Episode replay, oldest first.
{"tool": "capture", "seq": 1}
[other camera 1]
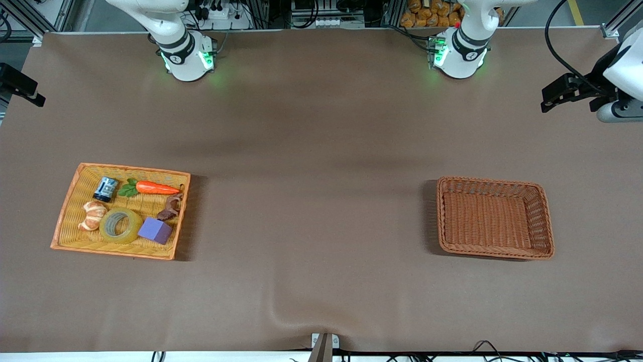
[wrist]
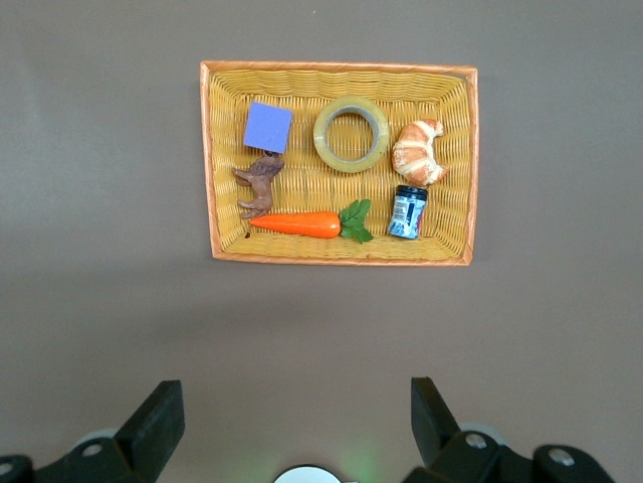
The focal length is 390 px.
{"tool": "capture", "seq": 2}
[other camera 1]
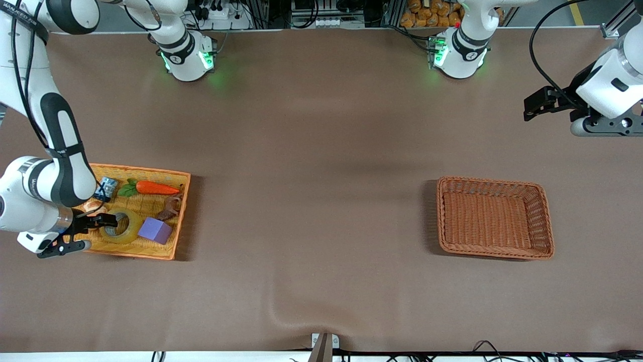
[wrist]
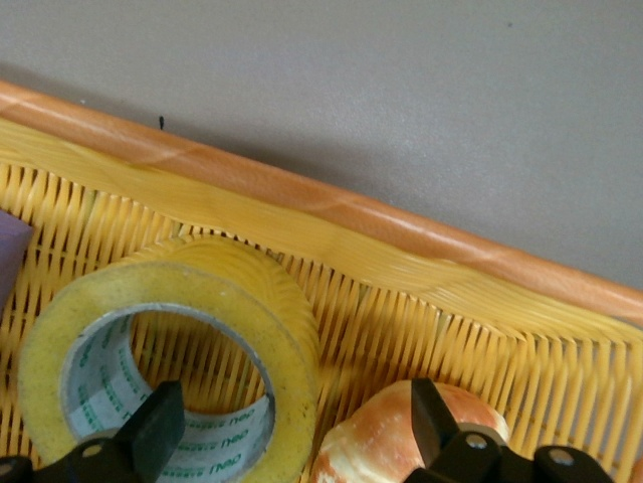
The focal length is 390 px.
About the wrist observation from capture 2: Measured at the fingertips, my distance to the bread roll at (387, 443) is 2 in.
